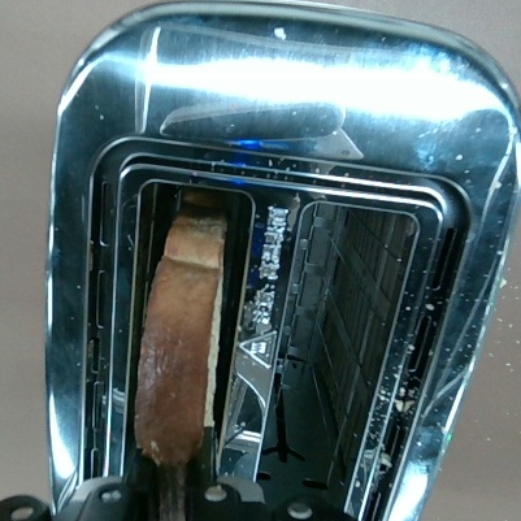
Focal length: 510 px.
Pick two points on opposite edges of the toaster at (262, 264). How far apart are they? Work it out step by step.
Physical size ≈ 14.6 cm
Edge pixels: (50, 244), (497, 288)
Apparent size = sqrt((497 - 50)^2 + (288 - 244)^2) = 449 px
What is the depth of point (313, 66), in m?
0.142
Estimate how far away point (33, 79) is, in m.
0.325
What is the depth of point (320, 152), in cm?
14.8
